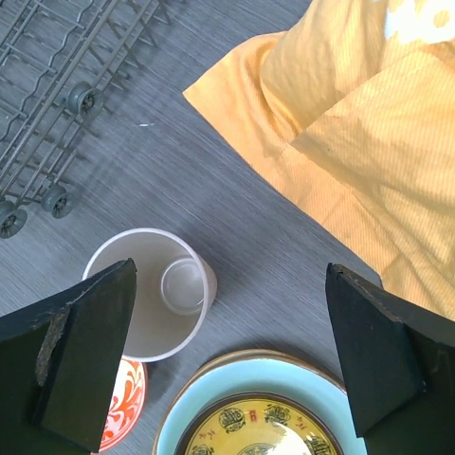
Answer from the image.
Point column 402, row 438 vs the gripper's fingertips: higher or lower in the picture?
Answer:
Lower.
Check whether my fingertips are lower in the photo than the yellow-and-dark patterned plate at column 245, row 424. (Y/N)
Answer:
N.
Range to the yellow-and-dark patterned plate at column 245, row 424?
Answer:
32.3 centimeters.
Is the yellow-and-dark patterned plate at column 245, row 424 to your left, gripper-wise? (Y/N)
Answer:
N.
